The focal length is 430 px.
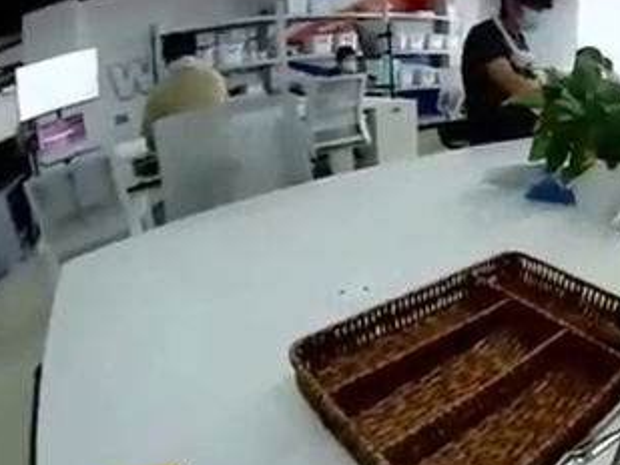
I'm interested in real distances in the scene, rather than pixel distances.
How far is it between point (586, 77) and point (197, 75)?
171.1cm

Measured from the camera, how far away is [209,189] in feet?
4.036

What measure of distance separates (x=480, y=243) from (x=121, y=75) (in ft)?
14.228

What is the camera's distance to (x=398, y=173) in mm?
1147

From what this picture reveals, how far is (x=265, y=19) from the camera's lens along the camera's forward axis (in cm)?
407.0

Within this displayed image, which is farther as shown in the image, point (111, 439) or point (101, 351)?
point (101, 351)

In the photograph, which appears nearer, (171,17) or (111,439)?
(111,439)

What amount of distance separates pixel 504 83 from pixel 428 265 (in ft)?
3.892

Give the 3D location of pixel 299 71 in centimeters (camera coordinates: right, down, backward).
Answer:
(-18.7, -175.7, -443.3)

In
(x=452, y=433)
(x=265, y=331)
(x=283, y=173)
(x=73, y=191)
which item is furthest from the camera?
(x=73, y=191)

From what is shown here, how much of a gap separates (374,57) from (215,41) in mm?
1674

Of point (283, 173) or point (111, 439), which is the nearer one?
point (111, 439)

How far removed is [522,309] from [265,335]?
12.75 inches

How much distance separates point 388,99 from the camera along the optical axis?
123.08 inches

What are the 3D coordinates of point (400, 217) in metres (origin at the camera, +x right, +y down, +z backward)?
(0.183, -0.031, -0.849)

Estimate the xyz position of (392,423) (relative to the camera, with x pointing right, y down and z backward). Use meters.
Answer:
(0.071, 0.180, -0.364)

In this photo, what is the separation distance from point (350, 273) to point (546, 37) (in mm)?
5994

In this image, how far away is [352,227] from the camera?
82.8cm

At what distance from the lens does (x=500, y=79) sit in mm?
1473

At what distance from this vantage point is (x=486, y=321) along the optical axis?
0.443 metres

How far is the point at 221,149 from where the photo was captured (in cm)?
123.5

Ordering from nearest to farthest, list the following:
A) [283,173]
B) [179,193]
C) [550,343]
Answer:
1. [550,343]
2. [179,193]
3. [283,173]

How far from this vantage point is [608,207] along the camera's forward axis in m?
0.737
